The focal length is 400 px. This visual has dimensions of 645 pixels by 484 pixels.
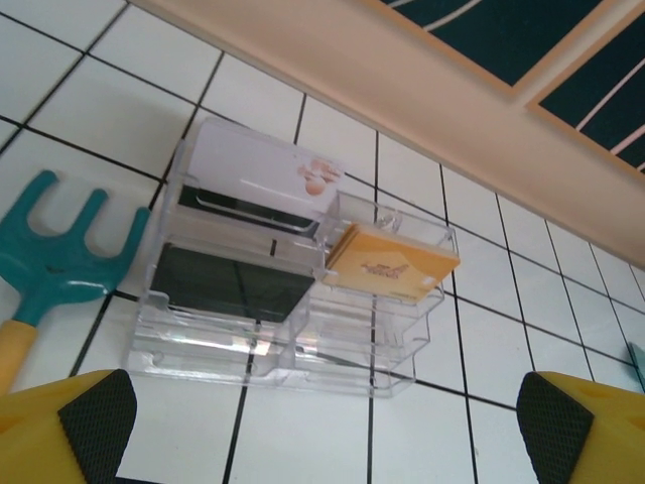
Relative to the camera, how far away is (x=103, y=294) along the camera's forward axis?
0.24 metres

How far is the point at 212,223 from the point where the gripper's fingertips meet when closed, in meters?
0.16

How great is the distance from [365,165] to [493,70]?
0.19 m

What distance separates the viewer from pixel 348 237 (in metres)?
0.25

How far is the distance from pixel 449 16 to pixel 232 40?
240mm

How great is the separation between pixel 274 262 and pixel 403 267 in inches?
3.80

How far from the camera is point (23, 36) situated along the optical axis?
31.9 centimetres

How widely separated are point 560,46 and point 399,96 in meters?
0.18

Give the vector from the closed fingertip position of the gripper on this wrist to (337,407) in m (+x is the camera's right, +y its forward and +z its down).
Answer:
(0.011, 0.194, 0.084)

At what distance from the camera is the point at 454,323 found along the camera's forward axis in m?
0.39

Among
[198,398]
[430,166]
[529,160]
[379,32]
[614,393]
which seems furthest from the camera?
[529,160]

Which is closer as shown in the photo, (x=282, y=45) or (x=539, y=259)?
(x=282, y=45)

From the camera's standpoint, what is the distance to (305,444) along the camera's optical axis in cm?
26.4

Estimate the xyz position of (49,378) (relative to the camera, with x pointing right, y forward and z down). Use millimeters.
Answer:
(-148, 216, 73)

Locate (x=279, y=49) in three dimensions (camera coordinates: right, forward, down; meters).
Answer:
(-0.048, 0.461, -0.226)

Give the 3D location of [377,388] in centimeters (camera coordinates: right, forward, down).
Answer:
(4.4, 31.0, 11.2)

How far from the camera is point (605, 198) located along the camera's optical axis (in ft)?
1.96

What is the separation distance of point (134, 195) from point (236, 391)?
0.16 m

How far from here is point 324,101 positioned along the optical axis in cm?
47.3

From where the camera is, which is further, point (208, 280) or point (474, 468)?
point (474, 468)

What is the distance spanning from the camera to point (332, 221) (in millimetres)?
260

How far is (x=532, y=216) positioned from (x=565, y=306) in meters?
0.14

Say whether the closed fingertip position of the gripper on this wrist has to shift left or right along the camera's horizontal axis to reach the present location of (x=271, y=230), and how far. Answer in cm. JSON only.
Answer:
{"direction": "left", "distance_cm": 3.1}

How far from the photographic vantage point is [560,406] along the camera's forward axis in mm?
79

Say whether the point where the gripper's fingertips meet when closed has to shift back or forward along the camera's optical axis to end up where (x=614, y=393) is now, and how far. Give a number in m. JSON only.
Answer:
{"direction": "back", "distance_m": 0.017}

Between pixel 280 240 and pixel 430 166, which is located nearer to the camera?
pixel 280 240

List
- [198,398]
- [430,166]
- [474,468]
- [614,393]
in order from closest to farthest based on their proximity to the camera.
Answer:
[614,393]
[198,398]
[474,468]
[430,166]
